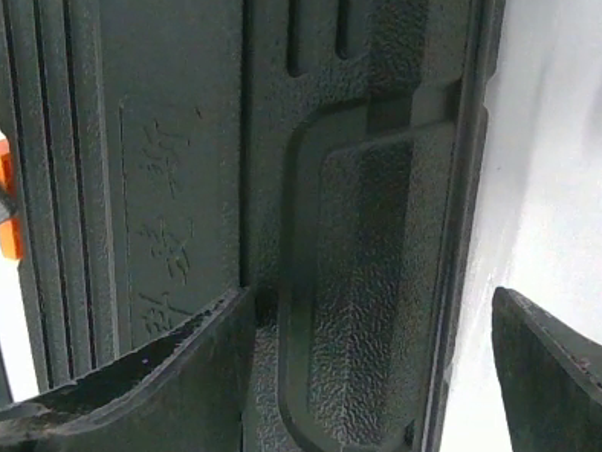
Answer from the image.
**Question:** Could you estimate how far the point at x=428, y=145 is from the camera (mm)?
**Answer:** 131 mm

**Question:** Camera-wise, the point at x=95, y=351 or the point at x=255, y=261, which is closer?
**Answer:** The point at x=255, y=261

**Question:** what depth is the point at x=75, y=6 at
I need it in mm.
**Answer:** 180 mm

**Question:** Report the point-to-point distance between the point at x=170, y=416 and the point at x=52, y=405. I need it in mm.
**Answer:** 16 mm

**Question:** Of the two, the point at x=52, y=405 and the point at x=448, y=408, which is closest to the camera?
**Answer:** The point at x=52, y=405

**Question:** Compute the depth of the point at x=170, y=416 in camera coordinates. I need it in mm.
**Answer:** 91 mm

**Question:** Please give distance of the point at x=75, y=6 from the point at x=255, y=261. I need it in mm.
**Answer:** 91 mm

